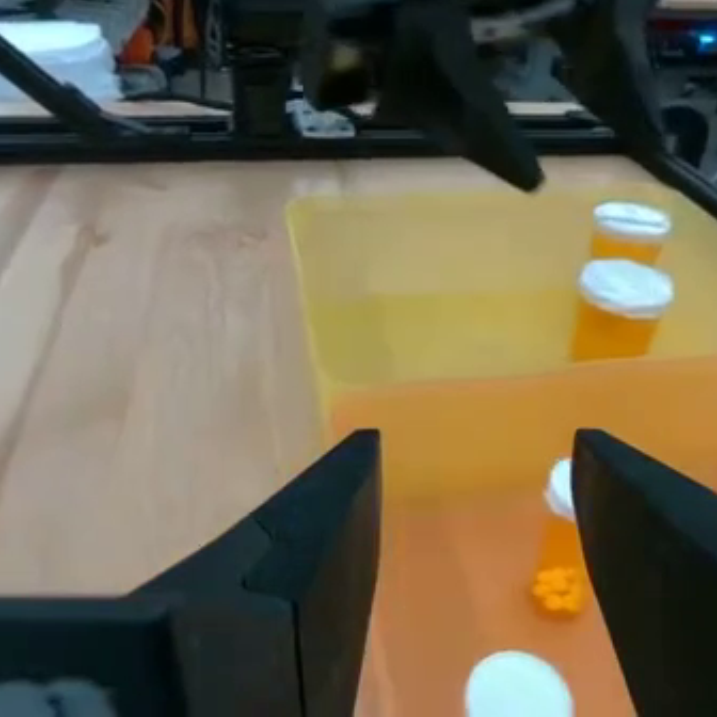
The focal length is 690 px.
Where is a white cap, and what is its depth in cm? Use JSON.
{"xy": [517, 686], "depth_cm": 17.4}
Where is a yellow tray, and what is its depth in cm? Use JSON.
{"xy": [436, 272], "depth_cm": 44.6}
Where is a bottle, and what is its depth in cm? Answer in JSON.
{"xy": [560, 587], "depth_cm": 25.6}
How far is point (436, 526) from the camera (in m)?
0.29
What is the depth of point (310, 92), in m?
0.28
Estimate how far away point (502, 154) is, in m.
0.27
